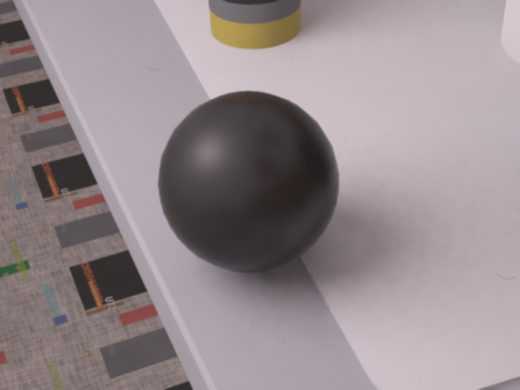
[INFO] farther of the point at [253, 246] and the point at [61, 344]: point at [61, 344]
[INFO] range to the ball at [249, 181] (centimetres): 30.3
[INFO] the point at [337, 222] depth (from camera) (centimetres): 36.8
[INFO] the point at [284, 198] z-depth (centimetres): 30.6
[INFO] measured depth of the point at [417, 380] (centimetres): 30.2
[INFO] viewer distance to the point at [259, 148] (centimetres): 30.5
[INFO] depth at the point at [449, 325] (centimetres): 32.1
